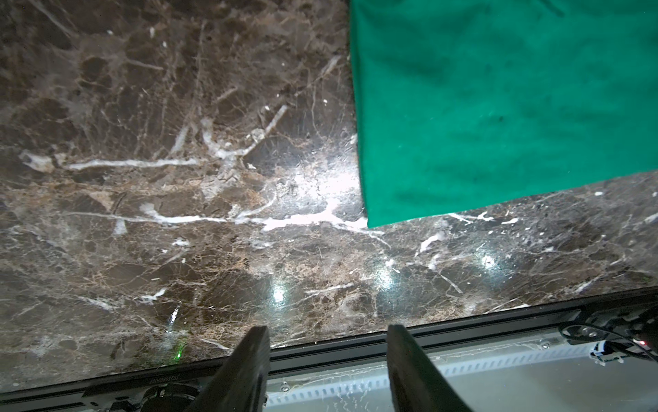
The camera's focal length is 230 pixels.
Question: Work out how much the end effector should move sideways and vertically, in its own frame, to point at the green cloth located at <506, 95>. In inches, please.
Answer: Right 4.5 inches; up 3.2 inches.

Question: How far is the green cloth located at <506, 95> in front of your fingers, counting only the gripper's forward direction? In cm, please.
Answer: 9.7 centimetres.

